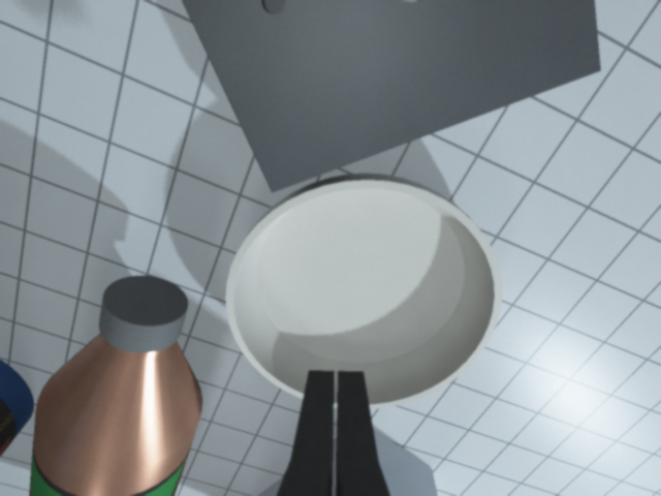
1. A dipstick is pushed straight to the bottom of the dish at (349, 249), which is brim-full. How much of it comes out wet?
21 millimeters
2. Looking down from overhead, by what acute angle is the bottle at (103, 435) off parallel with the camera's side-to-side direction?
70°
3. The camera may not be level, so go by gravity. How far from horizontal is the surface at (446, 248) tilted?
0°
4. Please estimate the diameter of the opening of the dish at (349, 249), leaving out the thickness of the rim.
105 millimeters
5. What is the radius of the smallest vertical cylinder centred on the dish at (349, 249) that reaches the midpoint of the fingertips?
14 millimeters
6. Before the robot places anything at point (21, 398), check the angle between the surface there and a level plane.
90°
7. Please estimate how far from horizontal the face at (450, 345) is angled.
72°
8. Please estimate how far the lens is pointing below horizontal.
63°
